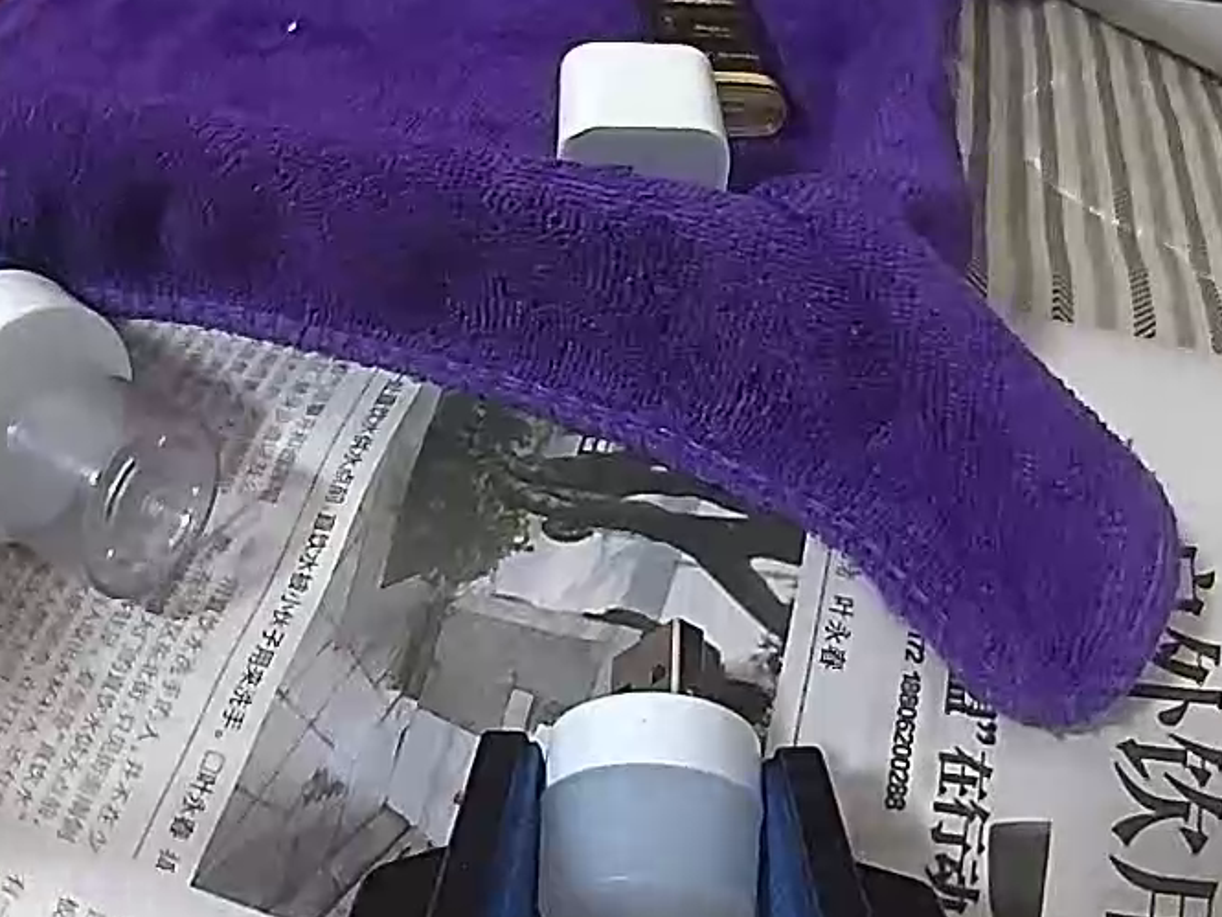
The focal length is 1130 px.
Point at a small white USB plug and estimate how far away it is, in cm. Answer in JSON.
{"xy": [645, 813], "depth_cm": 10.6}
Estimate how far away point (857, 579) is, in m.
0.148
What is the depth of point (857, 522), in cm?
14.5
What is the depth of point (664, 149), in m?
0.164
